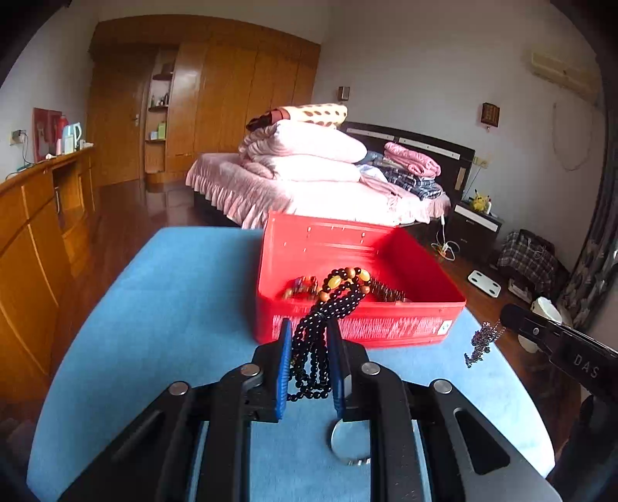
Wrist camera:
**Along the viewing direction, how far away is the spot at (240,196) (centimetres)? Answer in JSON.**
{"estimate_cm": 123}

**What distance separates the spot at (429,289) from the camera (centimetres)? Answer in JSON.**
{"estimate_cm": 32}

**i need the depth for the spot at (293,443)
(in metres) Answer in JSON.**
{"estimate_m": 0.15}

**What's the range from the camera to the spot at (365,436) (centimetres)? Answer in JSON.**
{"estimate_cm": 16}

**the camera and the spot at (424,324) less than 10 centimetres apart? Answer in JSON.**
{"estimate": false}

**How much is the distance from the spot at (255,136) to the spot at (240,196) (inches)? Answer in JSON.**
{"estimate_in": 14}

